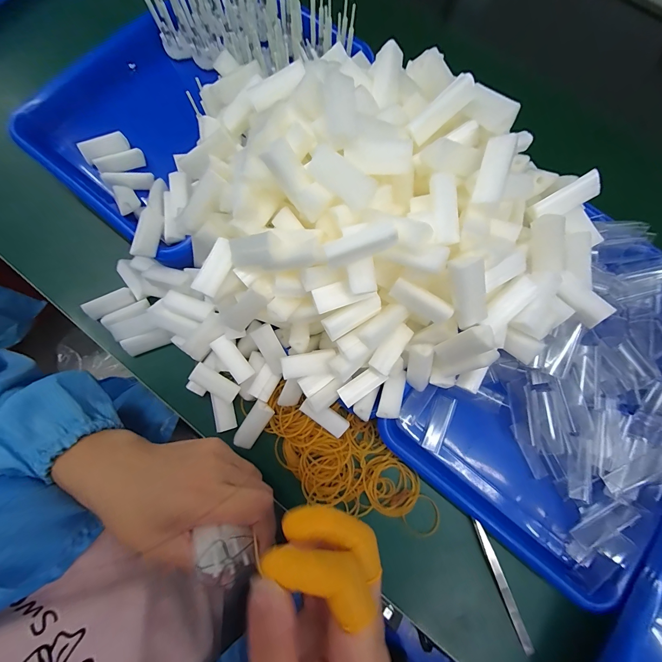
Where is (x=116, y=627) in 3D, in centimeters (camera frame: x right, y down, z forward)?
(-13.4, 18.4, 19.2)

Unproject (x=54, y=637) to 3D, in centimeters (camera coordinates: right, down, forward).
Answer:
(-15.2, 16.9, 16.9)

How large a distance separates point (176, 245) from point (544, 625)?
1.632 ft

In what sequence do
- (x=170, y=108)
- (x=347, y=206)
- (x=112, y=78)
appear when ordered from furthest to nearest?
(x=170, y=108), (x=112, y=78), (x=347, y=206)

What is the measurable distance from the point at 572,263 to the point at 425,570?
0.646m

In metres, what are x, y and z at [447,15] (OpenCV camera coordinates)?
(0.391, -1.058, 1.035)

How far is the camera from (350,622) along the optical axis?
0.141m

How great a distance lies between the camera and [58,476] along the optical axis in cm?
21.9

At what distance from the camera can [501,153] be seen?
0.201 m

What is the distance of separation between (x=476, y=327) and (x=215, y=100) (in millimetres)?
281

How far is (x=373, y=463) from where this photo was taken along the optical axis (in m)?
0.295

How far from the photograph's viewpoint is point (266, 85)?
0.762 ft

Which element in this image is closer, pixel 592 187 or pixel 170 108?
pixel 592 187

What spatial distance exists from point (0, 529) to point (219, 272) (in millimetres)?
197

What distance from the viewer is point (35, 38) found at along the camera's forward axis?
0.432 meters

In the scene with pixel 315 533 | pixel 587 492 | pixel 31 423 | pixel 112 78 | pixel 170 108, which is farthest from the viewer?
pixel 170 108

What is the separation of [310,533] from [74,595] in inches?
6.09

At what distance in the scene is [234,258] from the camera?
226 mm

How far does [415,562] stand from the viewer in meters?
0.650

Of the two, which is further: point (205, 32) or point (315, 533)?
point (205, 32)

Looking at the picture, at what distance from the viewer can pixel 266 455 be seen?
0.296 meters

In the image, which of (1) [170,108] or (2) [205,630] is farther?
(1) [170,108]

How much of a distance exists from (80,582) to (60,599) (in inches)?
0.42
